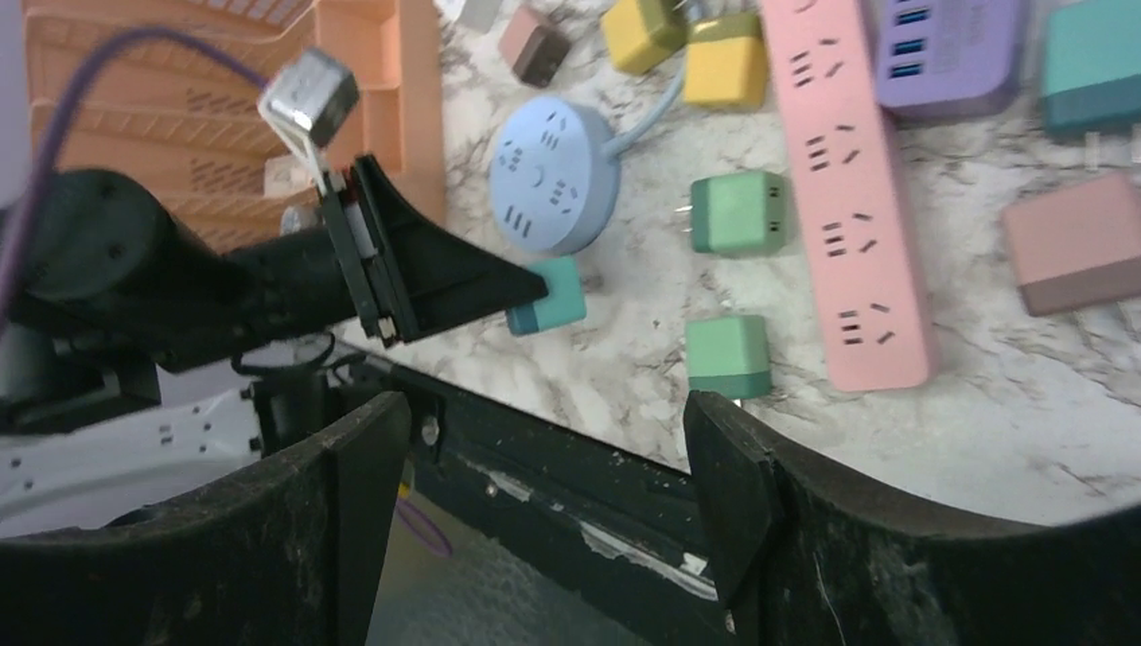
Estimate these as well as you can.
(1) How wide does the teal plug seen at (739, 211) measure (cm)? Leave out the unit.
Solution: 5.0
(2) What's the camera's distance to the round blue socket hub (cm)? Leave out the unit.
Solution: 39.9
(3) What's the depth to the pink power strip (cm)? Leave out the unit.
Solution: 26.1
